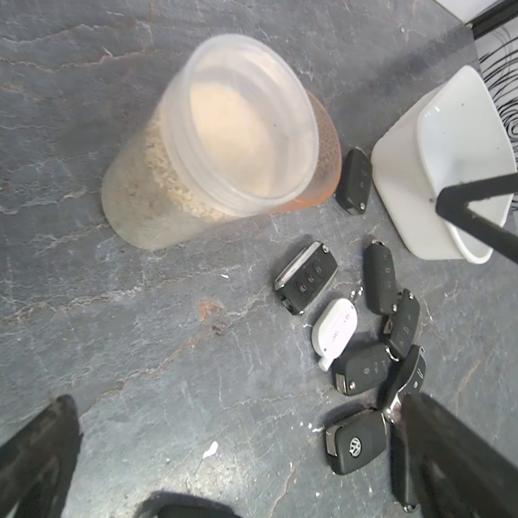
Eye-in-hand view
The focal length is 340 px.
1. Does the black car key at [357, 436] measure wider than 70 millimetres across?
no
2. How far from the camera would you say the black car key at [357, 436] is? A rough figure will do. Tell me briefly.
About 273 millimetres from the camera.
